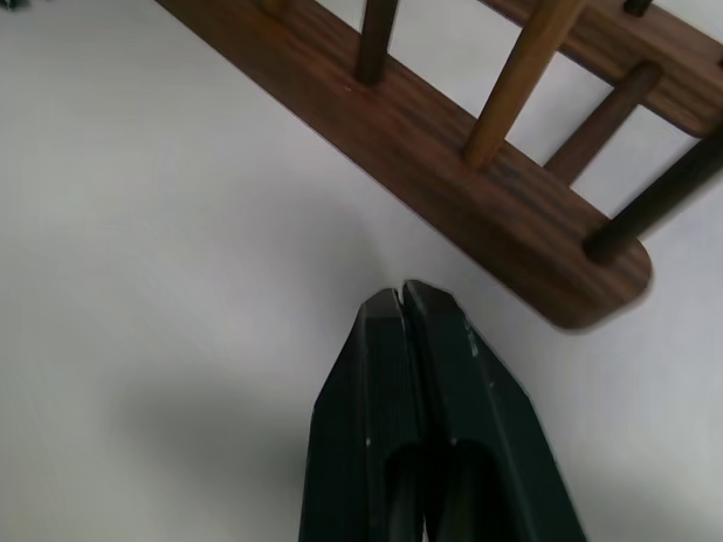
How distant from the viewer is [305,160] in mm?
129

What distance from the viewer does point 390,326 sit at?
7.3 cm

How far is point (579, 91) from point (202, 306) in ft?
0.484

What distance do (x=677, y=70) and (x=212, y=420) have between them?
18.3 centimetres

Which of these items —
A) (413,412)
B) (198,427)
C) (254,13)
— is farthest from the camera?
(254,13)

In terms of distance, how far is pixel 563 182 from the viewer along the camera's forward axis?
13.0 centimetres

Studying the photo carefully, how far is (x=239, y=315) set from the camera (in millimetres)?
107

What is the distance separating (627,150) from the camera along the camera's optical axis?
15.3 cm

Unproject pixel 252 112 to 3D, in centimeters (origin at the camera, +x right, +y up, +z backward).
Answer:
(-3.2, 4.7, -13.5)

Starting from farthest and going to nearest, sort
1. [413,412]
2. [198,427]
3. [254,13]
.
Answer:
[254,13], [198,427], [413,412]

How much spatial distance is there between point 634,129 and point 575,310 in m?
0.088

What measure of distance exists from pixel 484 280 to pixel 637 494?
0.057m

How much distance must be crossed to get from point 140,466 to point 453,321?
0.222 feet

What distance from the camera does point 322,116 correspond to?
0.428 ft

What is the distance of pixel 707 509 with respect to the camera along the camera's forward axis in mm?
99

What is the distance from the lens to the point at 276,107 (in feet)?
0.451

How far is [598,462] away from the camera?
0.329 ft

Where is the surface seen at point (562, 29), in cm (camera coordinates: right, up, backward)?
(3.7, 4.5, -8.5)

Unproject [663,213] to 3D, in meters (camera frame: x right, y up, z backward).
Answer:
(0.058, 0.011, -0.088)

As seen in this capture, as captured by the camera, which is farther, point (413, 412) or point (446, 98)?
point (446, 98)

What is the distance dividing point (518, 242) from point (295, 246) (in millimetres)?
54

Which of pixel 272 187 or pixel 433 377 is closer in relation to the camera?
pixel 433 377

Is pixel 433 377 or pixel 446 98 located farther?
pixel 446 98
